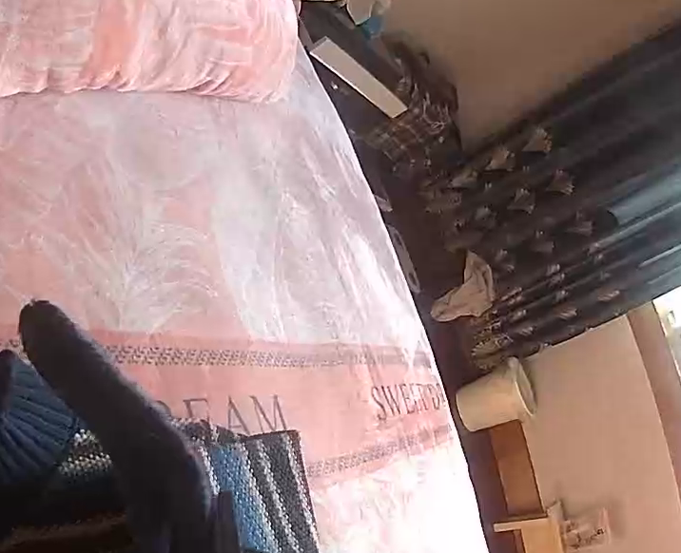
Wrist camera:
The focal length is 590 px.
the point at (487, 395) depth (from camera) (feet):
7
closer to camera (the point at (558, 98) vs the point at (72, 128)):
point at (72, 128)
true distance the point at (559, 502) to the point at (476, 49) (feet):
6
the point at (477, 185) camera distance (feet):
9
camera range to the point at (508, 294) (feet):
8
depth of the point at (476, 49) (feet):
8
depth at the point at (559, 502) (feet):
7
